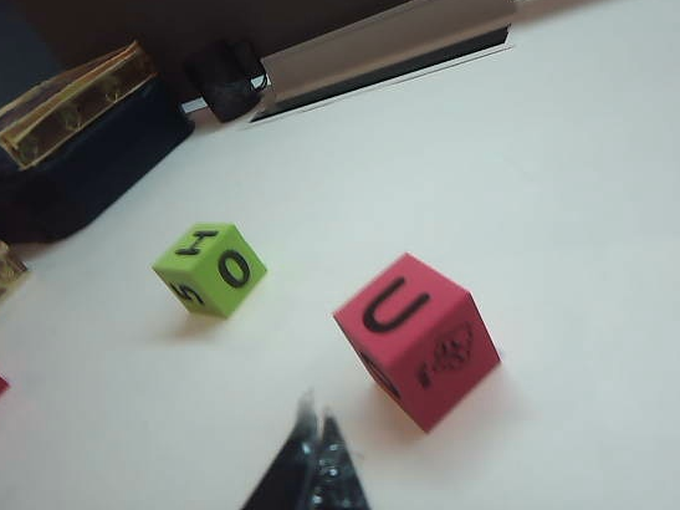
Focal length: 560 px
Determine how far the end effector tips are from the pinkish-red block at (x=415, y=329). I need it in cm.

About 15.8 centimeters.

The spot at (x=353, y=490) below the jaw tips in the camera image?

Yes.

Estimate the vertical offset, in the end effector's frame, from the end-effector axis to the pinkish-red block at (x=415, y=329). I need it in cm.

The gripper's vertical error to the pinkish-red block at (x=415, y=329), expressed in its own frame, is 9.4 centimeters down.

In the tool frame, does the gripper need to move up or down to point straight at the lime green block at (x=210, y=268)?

To aim directly at the lime green block at (x=210, y=268), the end effector must shift, in its own frame, down.

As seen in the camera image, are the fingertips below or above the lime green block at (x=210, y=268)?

In the camera image, the fingertips are below the lime green block at (x=210, y=268).

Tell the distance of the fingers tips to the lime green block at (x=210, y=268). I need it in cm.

The fingertips are 33.3 centimeters from the lime green block at (x=210, y=268).

